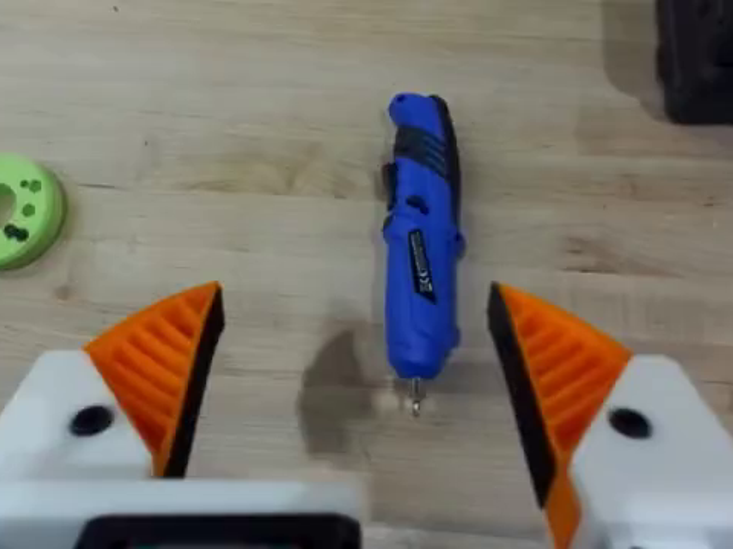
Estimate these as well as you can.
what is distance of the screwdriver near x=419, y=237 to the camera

14.7 in

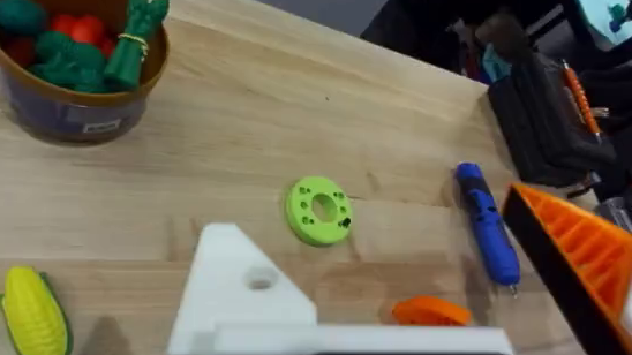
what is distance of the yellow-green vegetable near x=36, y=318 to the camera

12.2 in

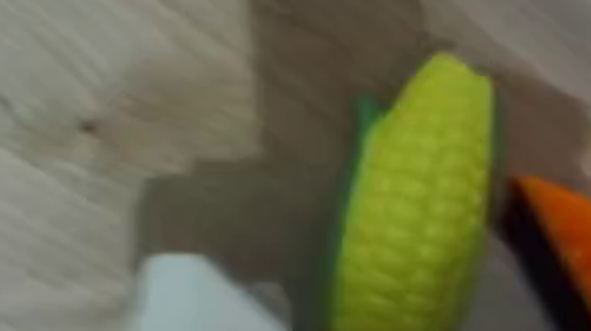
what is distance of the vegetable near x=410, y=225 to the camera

6.7 in

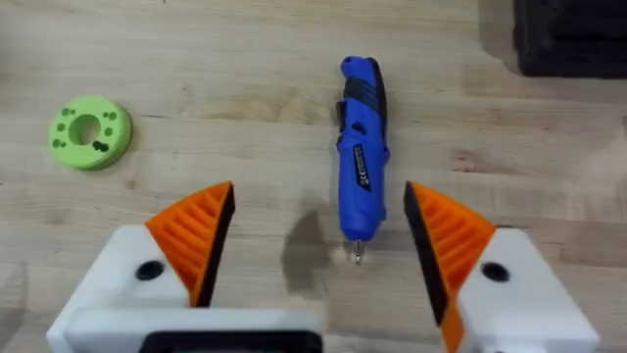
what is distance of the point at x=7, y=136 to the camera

17.1 in

